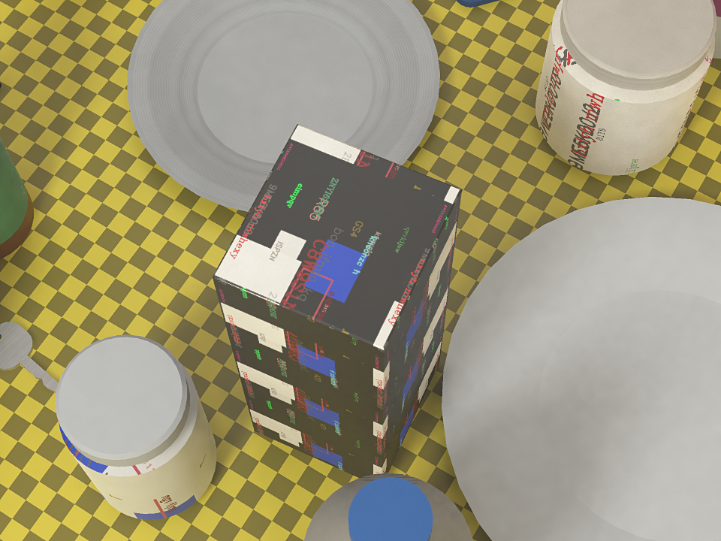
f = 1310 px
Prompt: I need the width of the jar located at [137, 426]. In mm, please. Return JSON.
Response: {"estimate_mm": 63}

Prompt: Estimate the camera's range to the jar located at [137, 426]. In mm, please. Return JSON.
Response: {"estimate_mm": 587}

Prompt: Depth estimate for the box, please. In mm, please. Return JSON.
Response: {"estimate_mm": 509}

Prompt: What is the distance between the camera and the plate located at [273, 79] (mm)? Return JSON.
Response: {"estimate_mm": 785}

